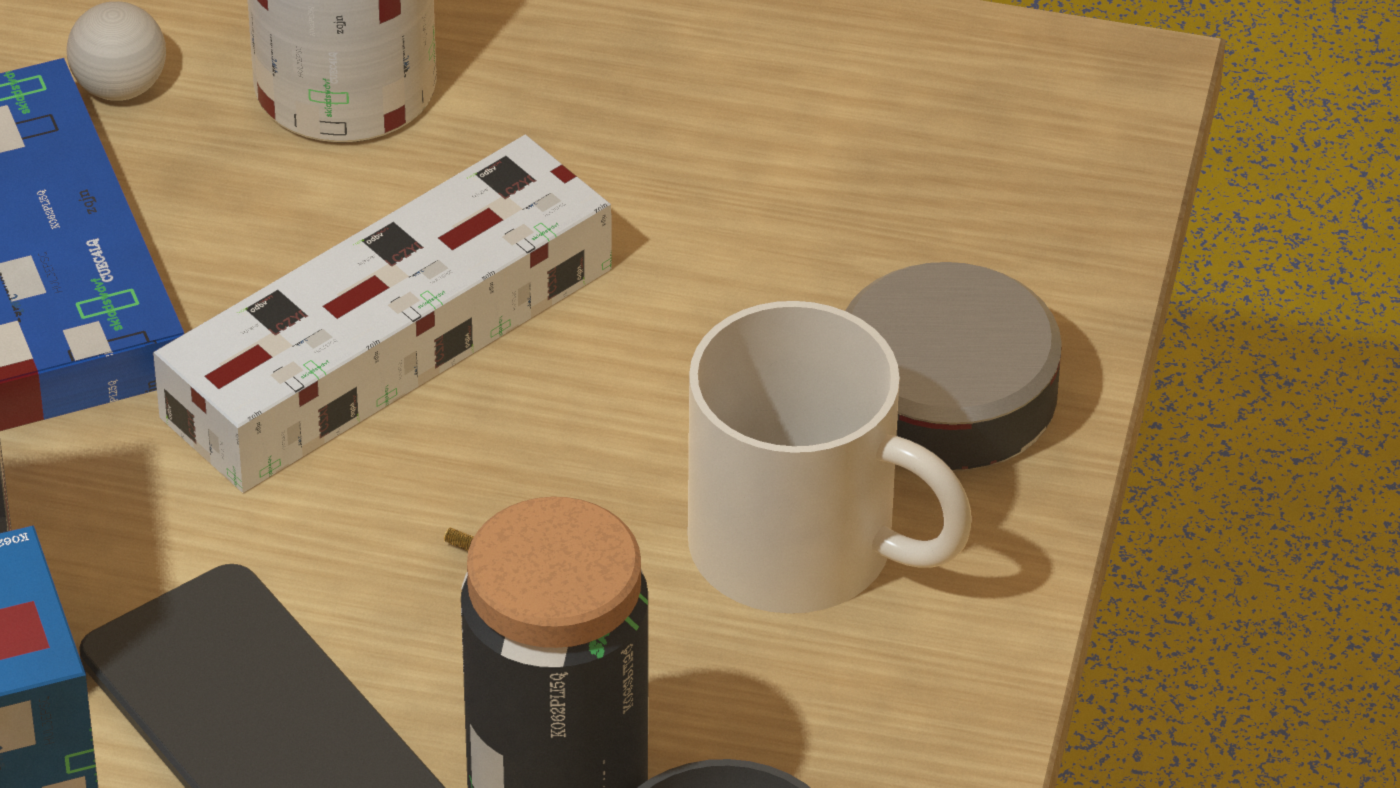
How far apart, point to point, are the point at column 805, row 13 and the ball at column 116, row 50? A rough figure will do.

I'd say 1 foot.

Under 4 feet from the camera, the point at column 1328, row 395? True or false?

false

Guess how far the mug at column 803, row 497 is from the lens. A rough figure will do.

6 feet or so.

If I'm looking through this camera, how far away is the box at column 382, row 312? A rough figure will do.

It's 7 feet away.

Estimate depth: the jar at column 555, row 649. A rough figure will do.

That's 6 feet.

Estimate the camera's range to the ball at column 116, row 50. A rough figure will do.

The ball at column 116, row 50 sits about 7 feet away.

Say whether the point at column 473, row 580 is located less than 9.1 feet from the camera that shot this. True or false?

true

